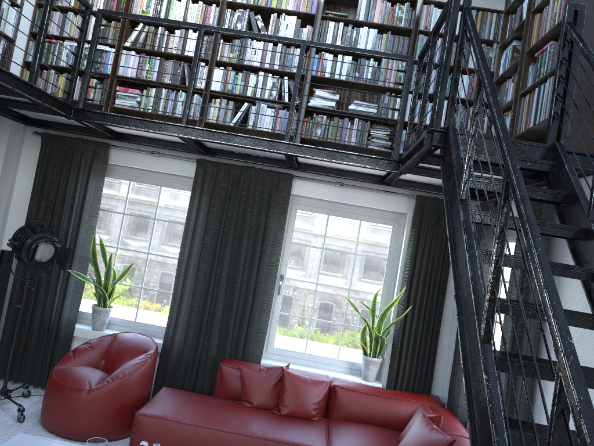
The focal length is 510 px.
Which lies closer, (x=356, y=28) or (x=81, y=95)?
(x=81, y=95)

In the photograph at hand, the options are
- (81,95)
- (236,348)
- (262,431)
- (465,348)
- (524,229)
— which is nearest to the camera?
(524,229)

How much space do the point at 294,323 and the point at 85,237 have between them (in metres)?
2.15

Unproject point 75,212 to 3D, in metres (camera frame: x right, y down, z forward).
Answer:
(-2.11, 0.09, 4.90)

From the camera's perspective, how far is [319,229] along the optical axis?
5031 millimetres

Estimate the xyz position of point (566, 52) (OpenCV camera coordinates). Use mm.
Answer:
(1488, -826, 2838)

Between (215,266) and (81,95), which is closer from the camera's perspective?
(81,95)

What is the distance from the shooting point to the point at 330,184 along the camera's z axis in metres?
4.92

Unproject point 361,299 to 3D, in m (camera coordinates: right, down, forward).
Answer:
(0.62, 0.94, 4.96)

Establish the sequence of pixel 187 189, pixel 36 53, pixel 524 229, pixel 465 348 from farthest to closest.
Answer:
pixel 187 189 → pixel 36 53 → pixel 465 348 → pixel 524 229

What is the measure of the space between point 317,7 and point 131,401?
3748 mm

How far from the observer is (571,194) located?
2.44 meters

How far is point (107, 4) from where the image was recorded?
4872mm

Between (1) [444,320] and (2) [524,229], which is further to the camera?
(1) [444,320]

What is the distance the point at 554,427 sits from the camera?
3.73ft

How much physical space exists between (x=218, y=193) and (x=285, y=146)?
1112 millimetres

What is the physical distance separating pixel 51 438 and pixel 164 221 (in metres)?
2.07

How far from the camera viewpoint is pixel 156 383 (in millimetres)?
4784

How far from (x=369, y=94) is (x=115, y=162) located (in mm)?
2560

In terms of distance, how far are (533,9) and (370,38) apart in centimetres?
161

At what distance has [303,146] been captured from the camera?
3996 millimetres

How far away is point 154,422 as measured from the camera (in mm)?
3758

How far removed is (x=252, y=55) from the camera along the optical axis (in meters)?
4.77
